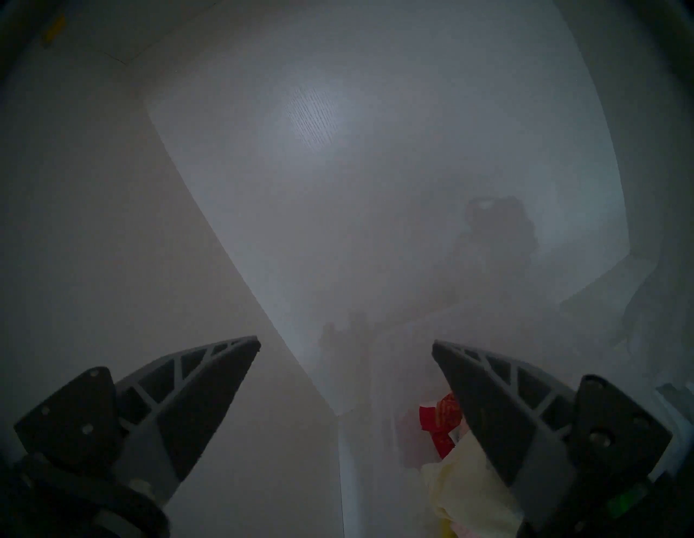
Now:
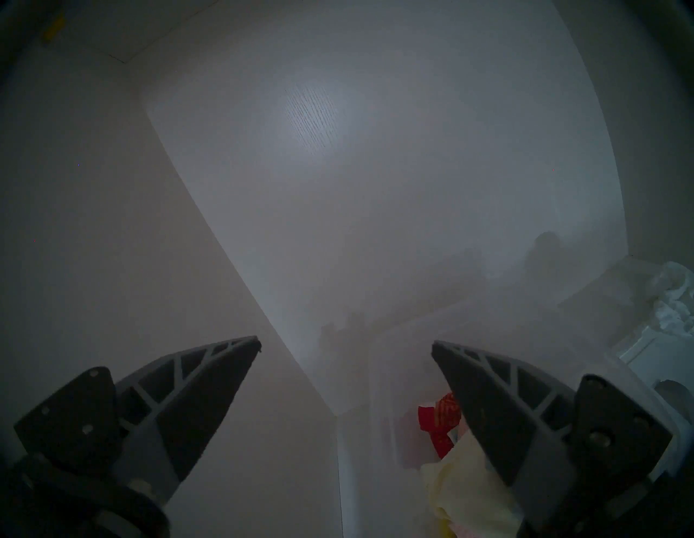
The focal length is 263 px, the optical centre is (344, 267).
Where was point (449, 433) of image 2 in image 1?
[450, 433]
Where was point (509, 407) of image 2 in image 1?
on the gripper
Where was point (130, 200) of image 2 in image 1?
[131, 201]
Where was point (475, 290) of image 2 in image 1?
[476, 290]
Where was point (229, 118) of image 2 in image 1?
[229, 119]
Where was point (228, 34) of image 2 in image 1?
[228, 33]
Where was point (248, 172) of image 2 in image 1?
[249, 172]
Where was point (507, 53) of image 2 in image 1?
[508, 52]
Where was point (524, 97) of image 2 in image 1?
[526, 96]
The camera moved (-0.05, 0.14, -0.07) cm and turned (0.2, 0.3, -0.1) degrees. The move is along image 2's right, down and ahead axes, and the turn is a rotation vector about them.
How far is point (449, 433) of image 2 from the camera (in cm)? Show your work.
In image 1: (450, 433)
Lens distortion: too large to triangulate
Depth by eye ≈ 44.4 cm
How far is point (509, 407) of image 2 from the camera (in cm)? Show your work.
In image 1: it moves with the camera, so can't triangulate
Depth by eye ≈ 6.5 cm
